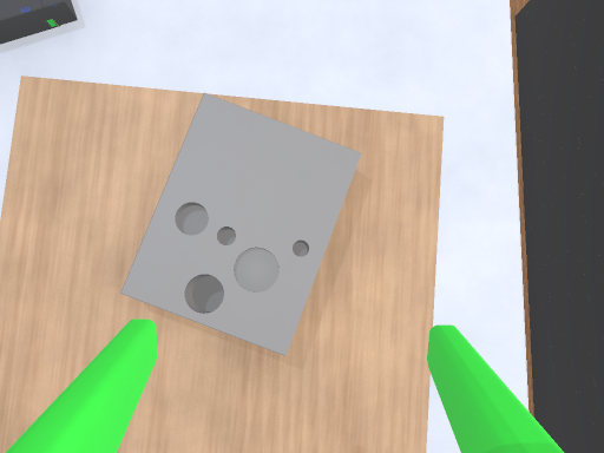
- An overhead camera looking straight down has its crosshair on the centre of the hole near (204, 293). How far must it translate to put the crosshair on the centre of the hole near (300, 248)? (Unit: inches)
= 2.8
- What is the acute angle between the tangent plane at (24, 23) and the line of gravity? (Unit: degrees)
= 0
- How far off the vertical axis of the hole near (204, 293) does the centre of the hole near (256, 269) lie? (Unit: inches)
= 1.5
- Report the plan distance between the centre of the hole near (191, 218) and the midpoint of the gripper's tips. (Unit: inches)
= 3.3
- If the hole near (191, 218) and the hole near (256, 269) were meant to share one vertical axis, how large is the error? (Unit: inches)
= 2.2
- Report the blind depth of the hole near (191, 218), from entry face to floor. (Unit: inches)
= 0.5
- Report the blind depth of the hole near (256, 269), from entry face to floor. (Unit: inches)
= 0.2
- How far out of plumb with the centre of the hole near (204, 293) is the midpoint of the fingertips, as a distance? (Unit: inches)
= 2.0
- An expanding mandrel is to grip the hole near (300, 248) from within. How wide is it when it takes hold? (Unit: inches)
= 0.4
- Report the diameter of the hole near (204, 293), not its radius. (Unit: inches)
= 1.0
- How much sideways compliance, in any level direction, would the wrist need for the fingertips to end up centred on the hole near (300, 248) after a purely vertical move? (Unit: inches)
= 1.7
